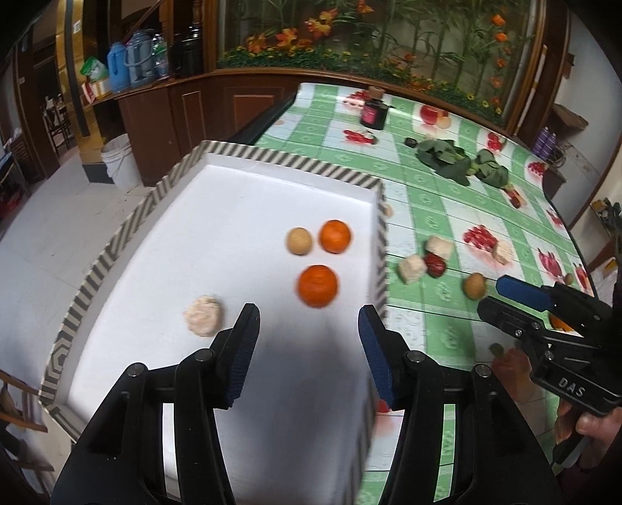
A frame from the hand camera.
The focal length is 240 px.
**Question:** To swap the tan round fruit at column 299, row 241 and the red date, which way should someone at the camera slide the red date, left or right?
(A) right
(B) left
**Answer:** (B) left

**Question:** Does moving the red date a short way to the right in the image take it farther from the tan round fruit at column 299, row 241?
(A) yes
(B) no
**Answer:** (A) yes

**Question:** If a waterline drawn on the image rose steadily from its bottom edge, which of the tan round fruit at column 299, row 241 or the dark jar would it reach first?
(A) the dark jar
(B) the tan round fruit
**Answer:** (B) the tan round fruit

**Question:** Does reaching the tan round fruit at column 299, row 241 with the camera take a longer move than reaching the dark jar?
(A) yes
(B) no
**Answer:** (B) no

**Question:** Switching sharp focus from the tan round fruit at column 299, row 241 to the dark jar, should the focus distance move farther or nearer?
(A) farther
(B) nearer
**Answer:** (A) farther

